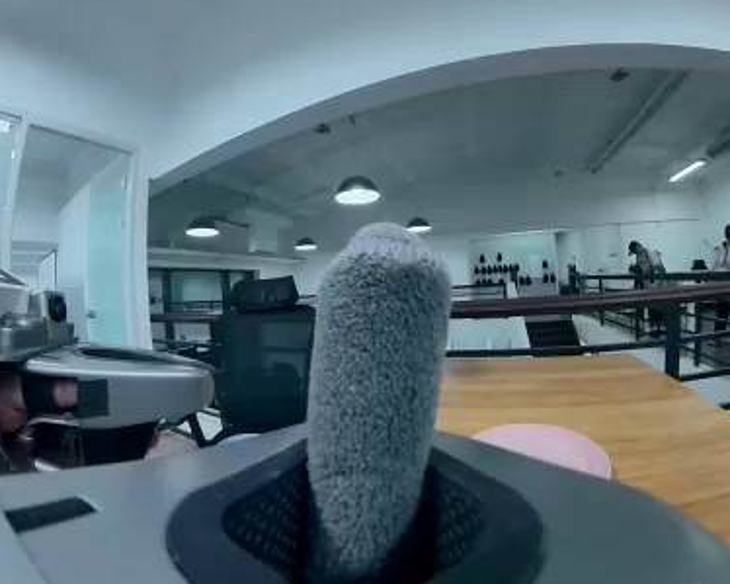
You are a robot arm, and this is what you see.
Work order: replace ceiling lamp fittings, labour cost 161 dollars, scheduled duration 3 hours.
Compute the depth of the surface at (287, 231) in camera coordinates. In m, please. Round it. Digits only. 5.4
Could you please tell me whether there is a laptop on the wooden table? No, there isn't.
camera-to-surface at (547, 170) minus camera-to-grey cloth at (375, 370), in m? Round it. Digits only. 4.3
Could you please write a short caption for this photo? A fuzzy grey cloth stands upright in front of the camera, with a wooden table and a railing behind it.
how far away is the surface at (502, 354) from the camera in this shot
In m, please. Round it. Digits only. 1.2
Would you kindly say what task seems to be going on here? A gripper seems to be handling a fuzzy grey cloth beside a wooden table.
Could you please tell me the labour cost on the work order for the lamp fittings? 161 dollars
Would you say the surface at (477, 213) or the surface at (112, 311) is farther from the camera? surface at (477, 213)
